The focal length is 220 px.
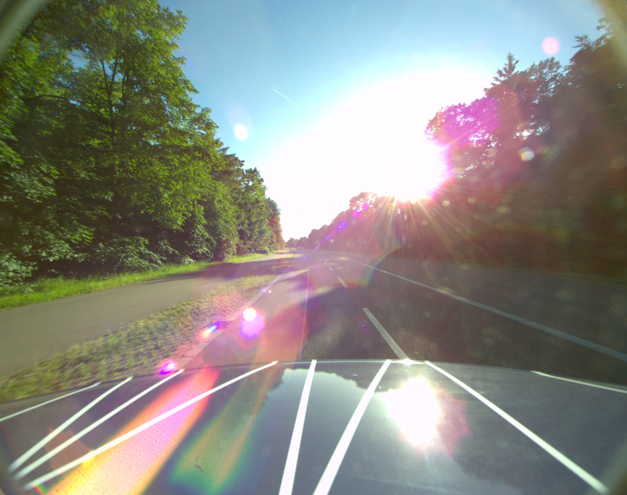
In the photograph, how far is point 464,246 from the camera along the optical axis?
22283 mm

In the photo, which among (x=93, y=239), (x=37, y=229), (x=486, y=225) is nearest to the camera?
(x=37, y=229)

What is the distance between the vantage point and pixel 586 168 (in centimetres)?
1190

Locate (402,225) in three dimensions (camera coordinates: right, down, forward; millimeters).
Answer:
(14700, -4043, 37002)

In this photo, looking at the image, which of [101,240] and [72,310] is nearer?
[72,310]

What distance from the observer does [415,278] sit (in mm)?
11054

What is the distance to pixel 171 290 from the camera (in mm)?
8794

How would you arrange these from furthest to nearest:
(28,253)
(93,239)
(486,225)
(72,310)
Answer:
(486,225), (93,239), (28,253), (72,310)

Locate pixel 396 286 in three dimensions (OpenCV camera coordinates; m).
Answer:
(3.32, 1.49, 8.98)

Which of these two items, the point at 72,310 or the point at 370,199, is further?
the point at 370,199

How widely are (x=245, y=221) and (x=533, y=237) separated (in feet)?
99.0

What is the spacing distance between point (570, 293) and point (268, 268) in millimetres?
15538

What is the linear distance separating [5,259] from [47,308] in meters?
1.80

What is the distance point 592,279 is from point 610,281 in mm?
703

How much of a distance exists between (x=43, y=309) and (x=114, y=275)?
5.44 meters

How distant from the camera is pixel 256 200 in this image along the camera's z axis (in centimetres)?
4100

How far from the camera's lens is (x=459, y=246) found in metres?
22.7

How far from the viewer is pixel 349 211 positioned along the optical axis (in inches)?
2677

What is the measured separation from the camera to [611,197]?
10957mm

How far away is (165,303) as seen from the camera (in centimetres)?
681

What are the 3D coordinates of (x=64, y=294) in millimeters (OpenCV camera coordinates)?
(-8295, 1496, 7313)

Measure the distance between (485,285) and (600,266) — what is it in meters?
9.16

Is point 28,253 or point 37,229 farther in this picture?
point 37,229
